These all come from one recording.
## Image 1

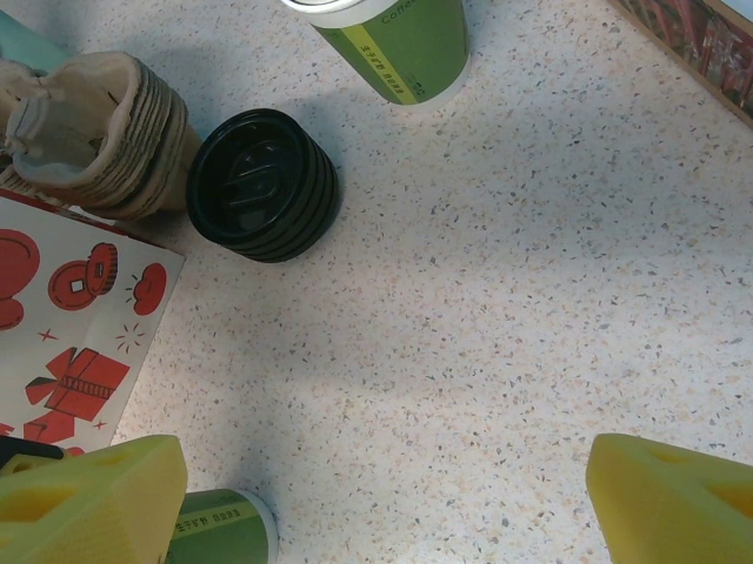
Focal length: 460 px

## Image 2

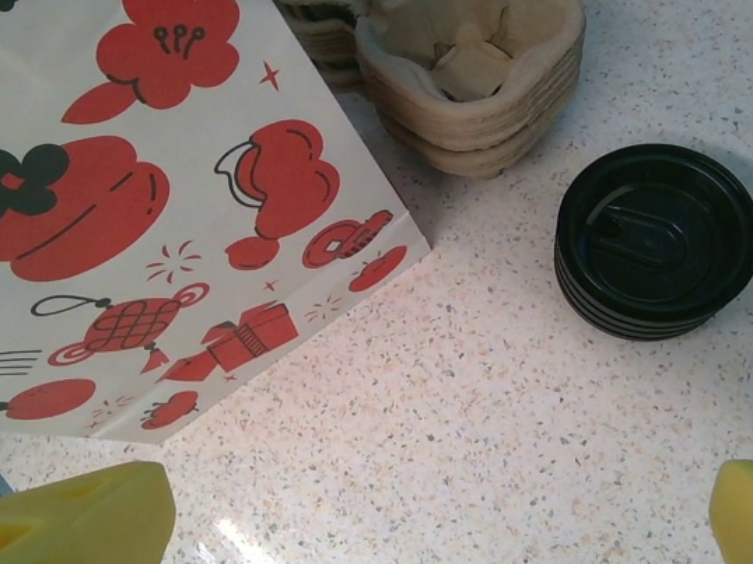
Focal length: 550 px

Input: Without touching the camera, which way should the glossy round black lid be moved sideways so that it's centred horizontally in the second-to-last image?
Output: right
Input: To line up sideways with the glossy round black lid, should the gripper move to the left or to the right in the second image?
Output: right
